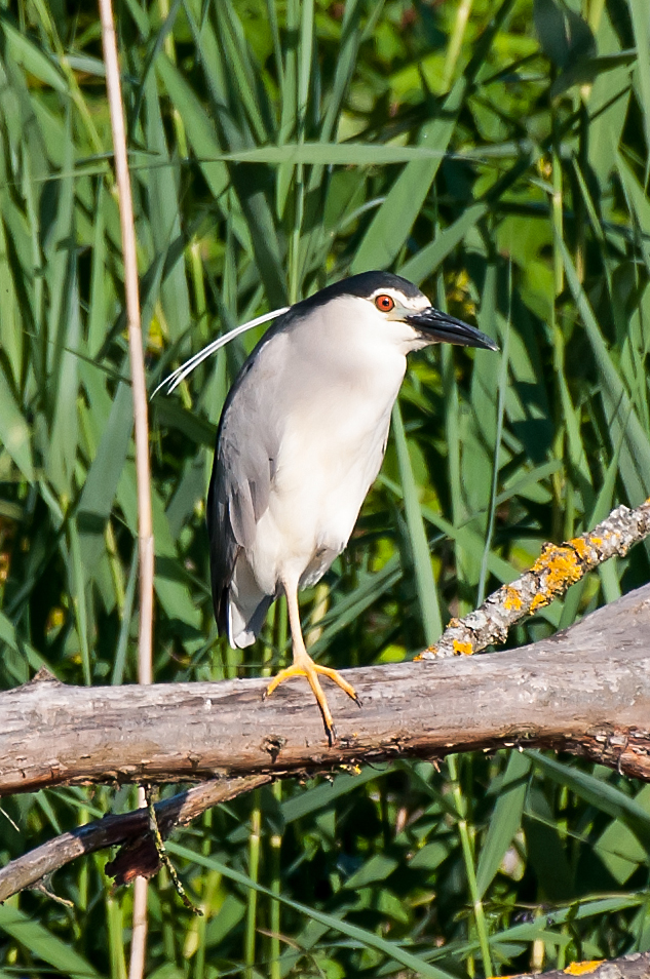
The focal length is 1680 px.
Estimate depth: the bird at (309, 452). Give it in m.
Approx. 1.5 metres
